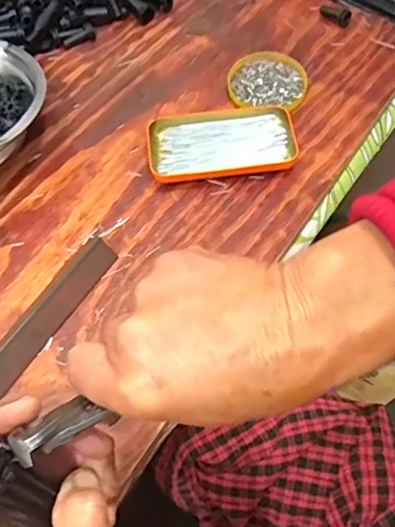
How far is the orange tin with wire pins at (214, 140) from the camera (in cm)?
53.5
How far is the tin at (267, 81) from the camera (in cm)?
58.9
